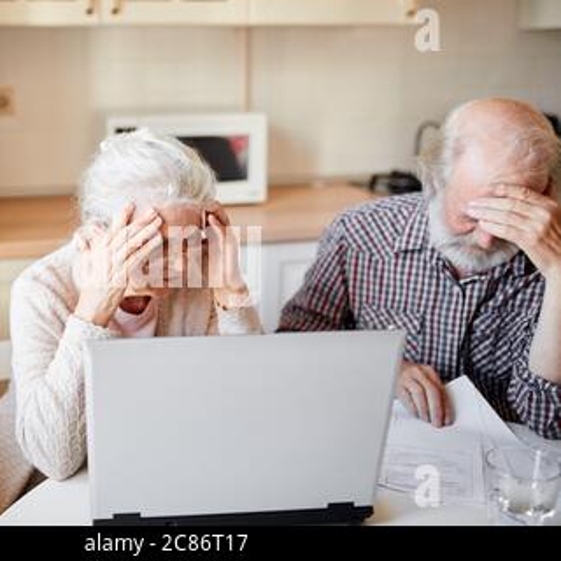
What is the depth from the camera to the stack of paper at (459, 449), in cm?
115.8
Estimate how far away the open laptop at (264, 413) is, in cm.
85.9
